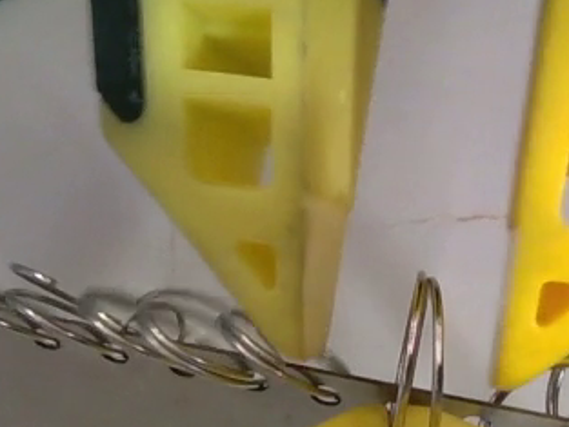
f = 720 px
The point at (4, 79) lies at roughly 364 millimeters from the camera.
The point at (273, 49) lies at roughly 78 millimeters from the camera.
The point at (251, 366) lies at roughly 98 millimeters from the camera.
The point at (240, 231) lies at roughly 85 millimeters from the camera.
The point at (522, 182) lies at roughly 74 millimeters from the camera.
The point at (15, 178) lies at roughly 312 millimeters from the camera.
